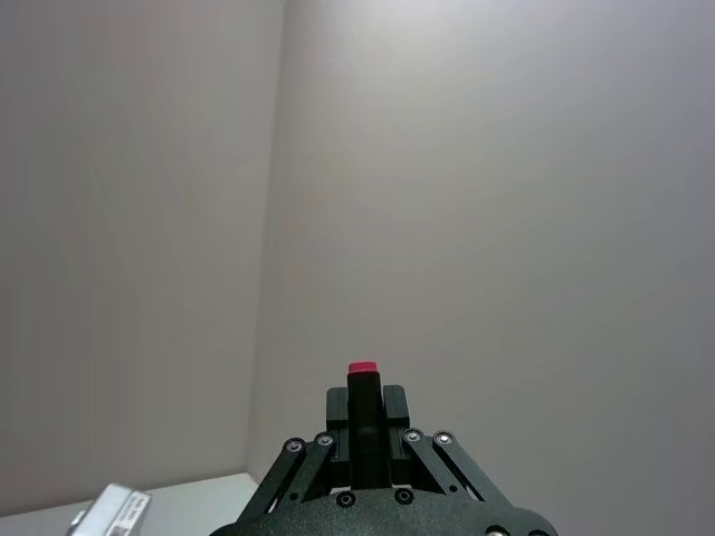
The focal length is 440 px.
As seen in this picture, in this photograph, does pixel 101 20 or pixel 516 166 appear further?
pixel 101 20

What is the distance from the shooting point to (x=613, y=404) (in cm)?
31.9

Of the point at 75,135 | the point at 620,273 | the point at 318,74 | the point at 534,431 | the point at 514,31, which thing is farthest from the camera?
the point at 318,74

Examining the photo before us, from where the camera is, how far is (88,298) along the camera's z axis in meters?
0.721

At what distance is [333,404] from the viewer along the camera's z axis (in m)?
0.147

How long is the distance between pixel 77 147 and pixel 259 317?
441mm

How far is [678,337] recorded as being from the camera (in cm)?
28.8

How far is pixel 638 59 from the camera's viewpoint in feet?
1.061

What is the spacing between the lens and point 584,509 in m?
0.330

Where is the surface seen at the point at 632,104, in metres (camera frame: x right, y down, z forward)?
(0.208, -0.122, 0.324)

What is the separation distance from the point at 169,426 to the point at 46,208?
42.9 cm

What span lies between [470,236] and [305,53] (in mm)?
597

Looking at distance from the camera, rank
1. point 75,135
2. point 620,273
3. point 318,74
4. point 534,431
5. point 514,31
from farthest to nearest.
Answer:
point 318,74 > point 75,135 > point 514,31 > point 534,431 > point 620,273

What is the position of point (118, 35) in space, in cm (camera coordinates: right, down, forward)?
(-39.3, -39.1, 72.9)

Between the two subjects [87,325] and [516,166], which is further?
[87,325]

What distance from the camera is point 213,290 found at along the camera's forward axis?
2.791 ft

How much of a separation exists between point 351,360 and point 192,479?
46.0 cm

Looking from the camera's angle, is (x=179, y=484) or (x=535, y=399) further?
(x=179, y=484)

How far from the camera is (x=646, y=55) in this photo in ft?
1.045

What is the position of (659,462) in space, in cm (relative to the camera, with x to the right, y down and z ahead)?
(20.5, 13.0, 29.1)

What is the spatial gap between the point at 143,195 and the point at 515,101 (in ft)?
2.054

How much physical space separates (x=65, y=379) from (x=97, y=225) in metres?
0.256

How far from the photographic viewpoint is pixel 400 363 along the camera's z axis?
1.731 feet
